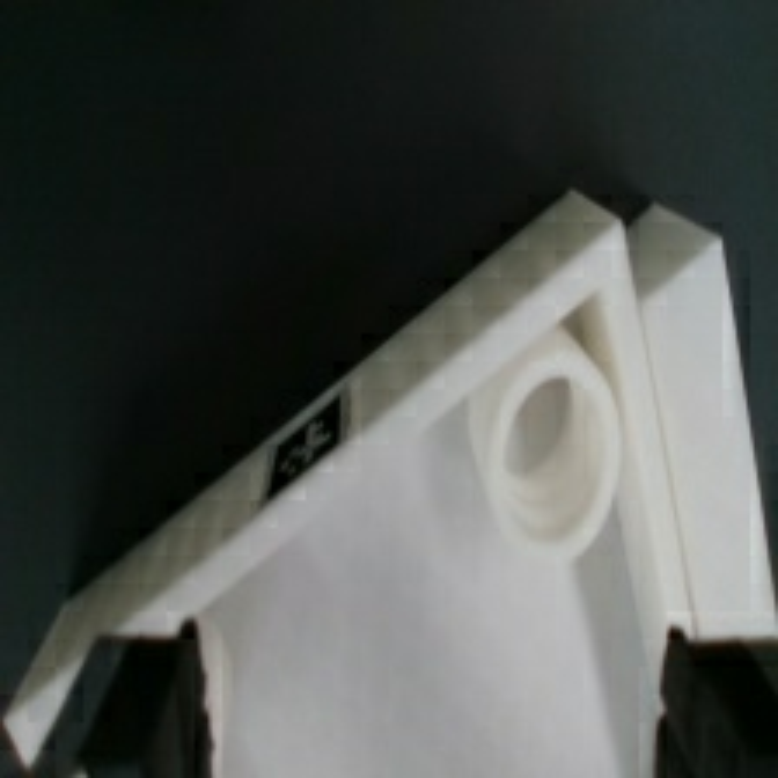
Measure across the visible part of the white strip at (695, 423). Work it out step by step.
Actual size ≈ 2.2 cm
Edges: (662, 429), (747, 414)
Size in the image = √((747 - 662)² + (429 - 414)²) = 86 px
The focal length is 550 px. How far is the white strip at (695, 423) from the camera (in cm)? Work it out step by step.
Distance from the camera = focal length · actual size / size in the image = 550 · 2.2 / 86 = 14.1 cm
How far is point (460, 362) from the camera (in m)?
0.130
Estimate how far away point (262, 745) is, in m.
0.178
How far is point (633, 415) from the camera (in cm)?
13.9
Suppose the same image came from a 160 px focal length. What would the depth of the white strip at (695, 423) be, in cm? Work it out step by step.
Distance from the camera = focal length · actual size / size in the image = 160 · 2.2 / 86 = 4.1 cm
